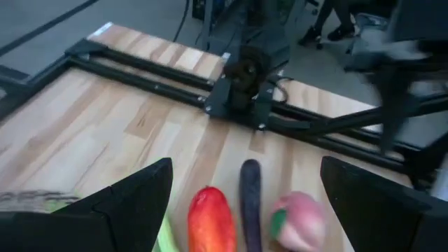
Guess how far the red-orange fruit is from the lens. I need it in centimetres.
28.0 centimetres from the camera.

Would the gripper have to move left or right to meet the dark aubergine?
My answer: right.

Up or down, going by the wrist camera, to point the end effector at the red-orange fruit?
The answer is down.

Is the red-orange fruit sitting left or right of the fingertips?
Pretty sure it's left.

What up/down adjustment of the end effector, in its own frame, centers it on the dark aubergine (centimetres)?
Go 15.8 centimetres down.

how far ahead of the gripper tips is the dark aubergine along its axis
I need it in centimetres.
18.2 centimetres more.

